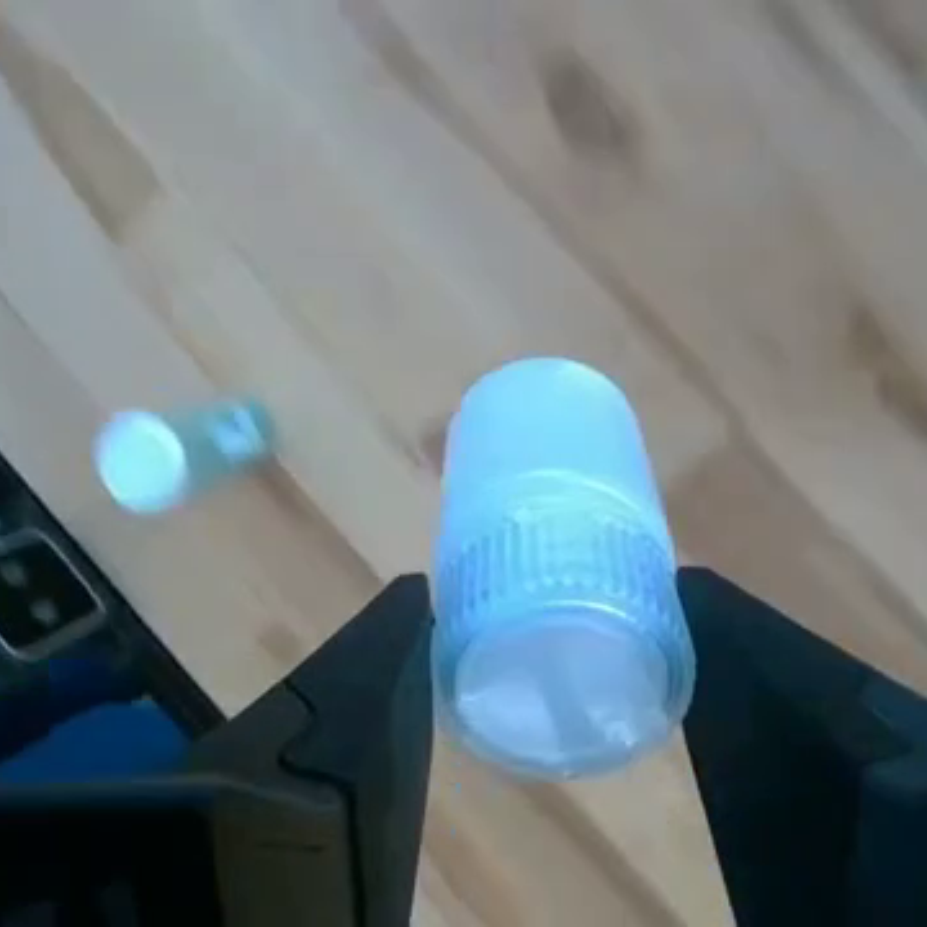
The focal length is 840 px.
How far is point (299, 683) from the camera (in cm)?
7.3
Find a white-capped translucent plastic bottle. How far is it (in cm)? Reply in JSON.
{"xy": [560, 645], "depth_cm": 8.9}
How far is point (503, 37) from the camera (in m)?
0.246
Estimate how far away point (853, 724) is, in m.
0.066
